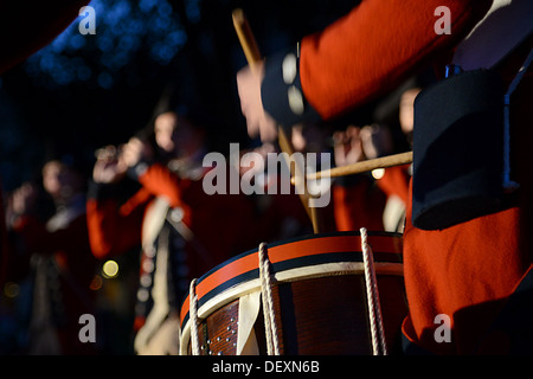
What's the depth to the black cuff at pixel (286, 90)?
=> Approximately 1.57 m.
